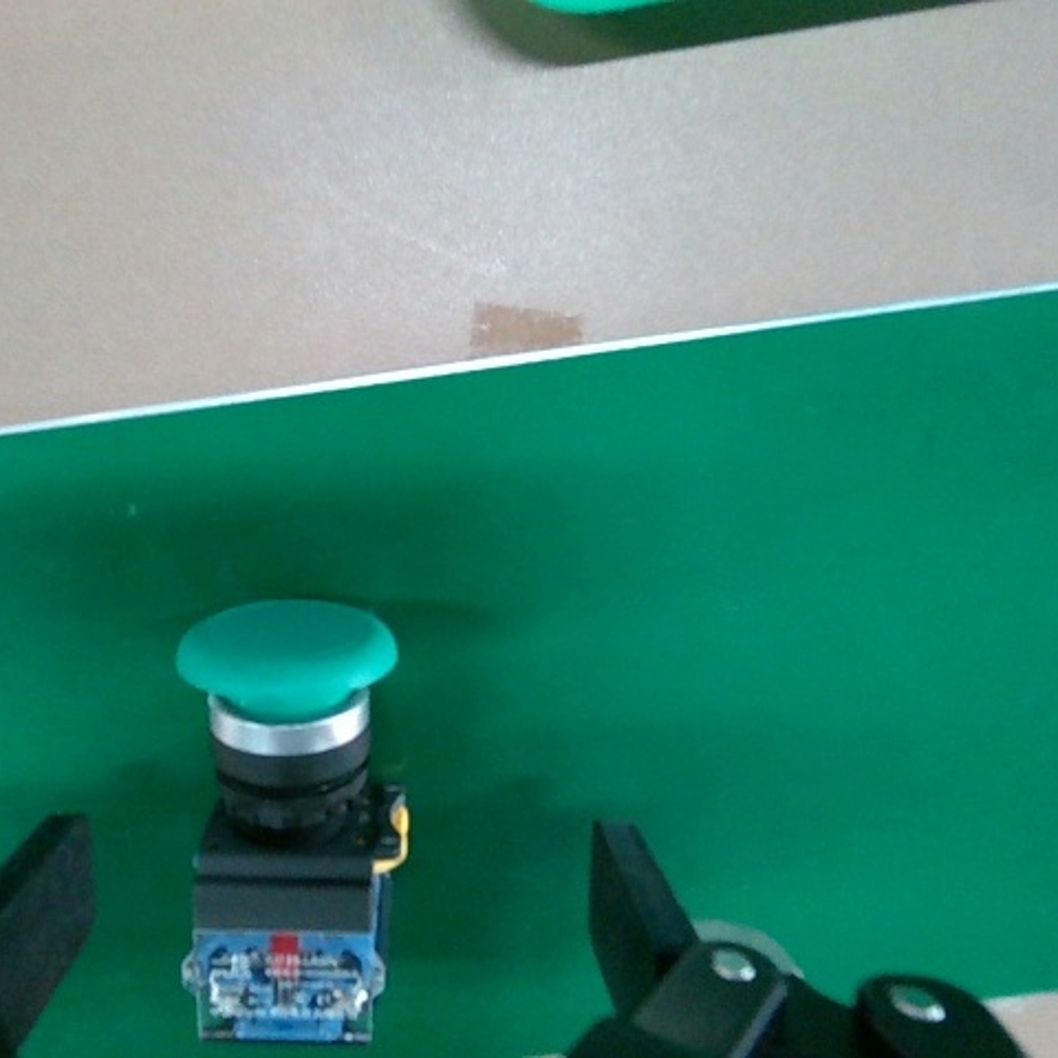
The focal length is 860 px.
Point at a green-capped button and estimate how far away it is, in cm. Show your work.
Pixel: (289, 660)
Edge pixels: (177, 662), (395, 662)
Apparent span = 395 - 177 = 218 px
True span ≈ 3.9 cm
Depth = focal length · true span / apparent span = 860 · 3.9 / 218 = 15.4 cm
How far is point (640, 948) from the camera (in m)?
0.118
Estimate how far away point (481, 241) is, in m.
0.222
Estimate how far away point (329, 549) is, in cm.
16.6
